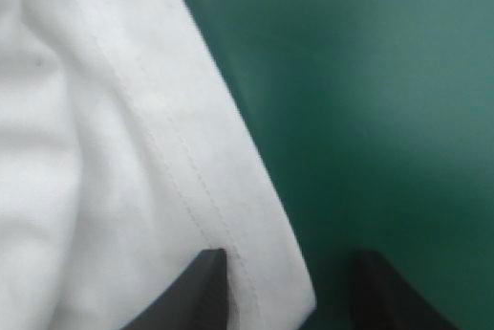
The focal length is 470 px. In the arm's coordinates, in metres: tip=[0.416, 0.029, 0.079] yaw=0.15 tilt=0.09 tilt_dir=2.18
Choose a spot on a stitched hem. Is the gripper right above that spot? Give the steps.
Stitched hem: pixel (258, 268)
Spot straight below the gripper: (291, 284)
Gap right in the image ~ -0.008 m
Gap up in the image ~ 0.006 m
Image right, in the arm's axes = (cos(yaw), sin(yaw)) = (cos(0.15), sin(0.15)) = (0.989, 0.149)
Image up, in the arm's axes = (-sin(yaw), cos(yaw)) = (-0.149, 0.989)
Move = gap right * image right + gap up * image up = -0.008 * (0.989, 0.149) + 0.006 * (-0.149, 0.989) = (-0.009, 0.005) m
New position = tip + move = (0.416, 0.029) + (-0.009, 0.005) = (0.407, 0.034) m
Length of the move = sqrt((-0.009)**2 + 0.005**2) = 0.010 m
Lined up (within 0.02 m)? 0.010 < 0.02, so yes
